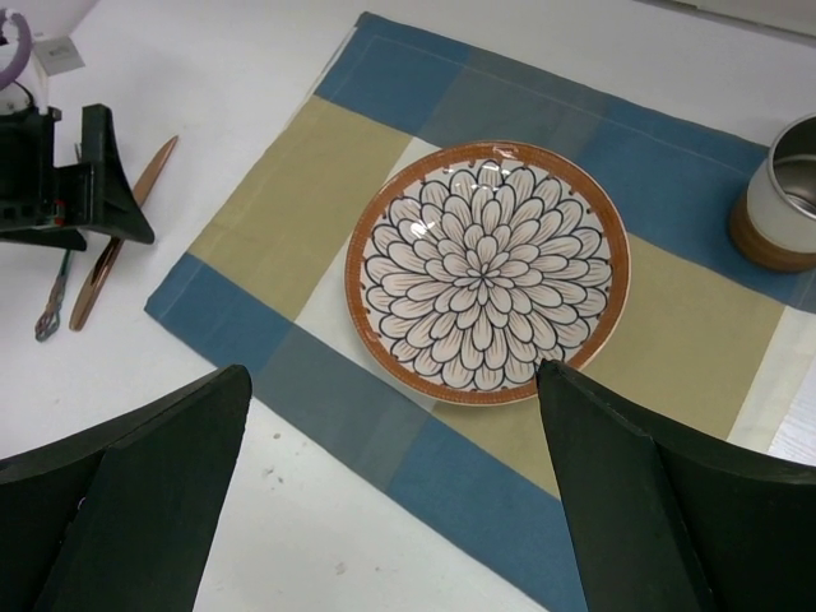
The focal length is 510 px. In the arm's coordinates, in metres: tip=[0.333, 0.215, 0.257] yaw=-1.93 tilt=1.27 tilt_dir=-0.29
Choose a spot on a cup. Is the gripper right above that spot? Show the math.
Cup: pixel (780, 193)
Spot straight below the gripper: (470, 455)
Gap right in the image ≈ 0.199 m
Gap up in the image ≈ 0.136 m
Image right, in the arm's axes = (cos(yaw), sin(yaw)) = (cos(-1.93), sin(-1.93)) = (-0.352, -0.936)
Image up, in the arm's axes = (-sin(yaw), cos(yaw)) = (0.936, -0.352)
Move = gap right × image right + gap up × image up = 0.199 × (-0.352, -0.936) + 0.136 × (0.936, -0.352) = (0.057, -0.234) m
Target = tip + move = (0.333, 0.215) + (0.057, -0.234) = (0.390, -0.019) m
Length of the move = √(0.057² + (-0.234)²) = 0.241 m
Lined up (within 0.02 m)? 0.241 ≥ 0.02, so no
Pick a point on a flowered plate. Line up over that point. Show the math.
Flowered plate: pixel (485, 269)
Spot straight below the gripper: (470, 455)
Gap right in the image ≈ 0.020 m
Gap up in the image ≈ 0.137 m
Image right, in the arm's axes = (cos(yaw), sin(yaw)) = (cos(-1.93), sin(-1.93)) = (-0.352, -0.936)
Image up, in the arm's axes = (-sin(yaw), cos(yaw)) = (0.936, -0.352)
Move = gap right × image right + gap up × image up = 0.020 × (-0.352, -0.936) + 0.137 × (0.936, -0.352) = (0.121, -0.067) m
Target = tip + move = (0.333, 0.215) + (0.121, -0.067) = (0.454, 0.148) m
Length of the move = √(0.121² + (-0.067)²) = 0.138 m
Already lined up (within 0.02 m)? 0.138 ≥ 0.02, so no
